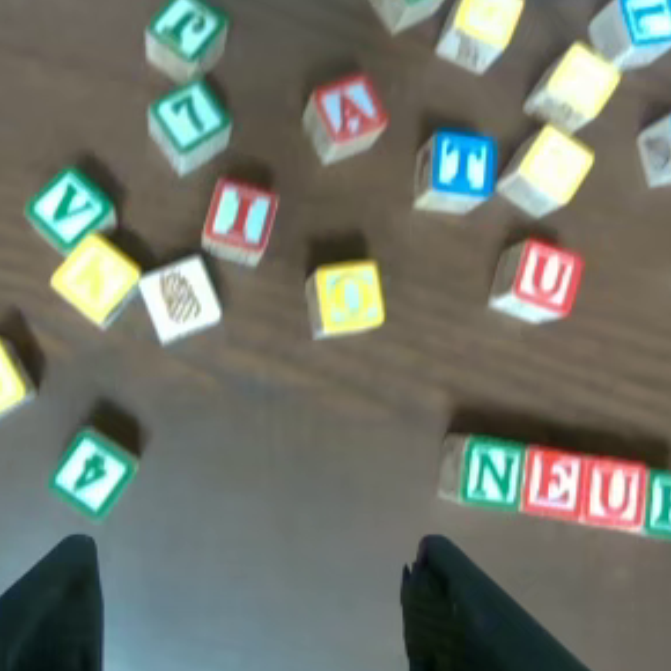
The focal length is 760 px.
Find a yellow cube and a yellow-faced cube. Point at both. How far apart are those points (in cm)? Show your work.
Yellow cube: at (96, 278), depth ≈ 34.2 cm
Yellow-faced cube: at (343, 288), depth ≈ 35.3 cm
Offset in the image plane ≈ 11.4 cm
Depth offset = 35.3 − 34.2 = 1.1 cm
Distance = √(offset in the image plane² + depth offset²) = √(11.4² + 1.1²) = 11.5 cm
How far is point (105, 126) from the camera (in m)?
0.383
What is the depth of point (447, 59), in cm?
40.5
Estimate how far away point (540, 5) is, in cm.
41.5
